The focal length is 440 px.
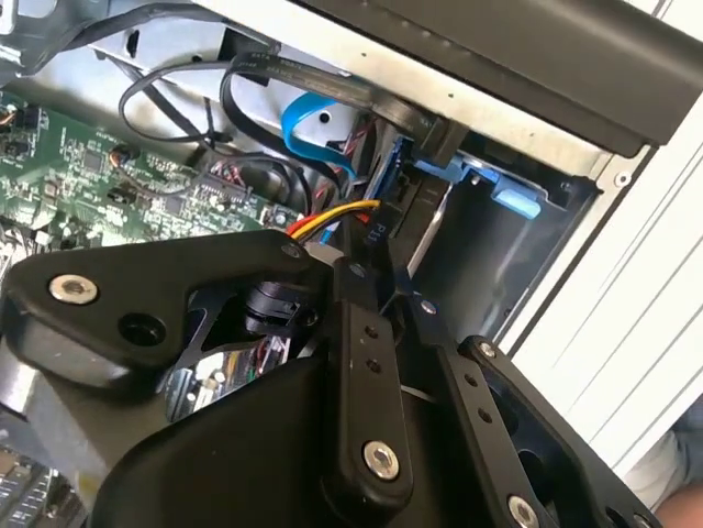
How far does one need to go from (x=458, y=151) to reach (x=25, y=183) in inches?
11.91

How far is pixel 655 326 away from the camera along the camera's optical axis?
353 millimetres

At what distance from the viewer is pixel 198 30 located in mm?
185

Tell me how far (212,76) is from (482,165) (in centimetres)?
12.4

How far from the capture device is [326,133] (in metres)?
0.20

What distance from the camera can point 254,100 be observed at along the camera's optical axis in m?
0.20

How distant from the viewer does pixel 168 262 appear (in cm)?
8.6

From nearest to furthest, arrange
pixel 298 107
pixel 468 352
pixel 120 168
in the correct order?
pixel 468 352
pixel 298 107
pixel 120 168

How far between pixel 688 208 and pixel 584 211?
238mm

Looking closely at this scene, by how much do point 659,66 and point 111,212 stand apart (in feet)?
1.04

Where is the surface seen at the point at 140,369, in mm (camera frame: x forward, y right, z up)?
(65, -32, -16)

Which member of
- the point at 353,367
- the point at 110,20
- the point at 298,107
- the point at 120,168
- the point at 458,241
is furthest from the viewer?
the point at 120,168

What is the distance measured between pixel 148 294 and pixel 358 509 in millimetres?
50

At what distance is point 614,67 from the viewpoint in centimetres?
12.4

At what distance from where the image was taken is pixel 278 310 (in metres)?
0.11

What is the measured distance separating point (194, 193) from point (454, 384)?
0.835ft

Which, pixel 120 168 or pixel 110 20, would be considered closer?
pixel 110 20

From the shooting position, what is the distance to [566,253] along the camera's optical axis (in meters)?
0.15

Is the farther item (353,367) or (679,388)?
(679,388)

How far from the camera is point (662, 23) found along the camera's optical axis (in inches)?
4.97

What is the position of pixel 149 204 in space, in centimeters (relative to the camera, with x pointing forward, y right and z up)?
(30.0, -13.9, 4.1)

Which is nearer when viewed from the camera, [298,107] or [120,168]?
[298,107]

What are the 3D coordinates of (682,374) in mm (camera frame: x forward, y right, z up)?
(371, 287, -96)
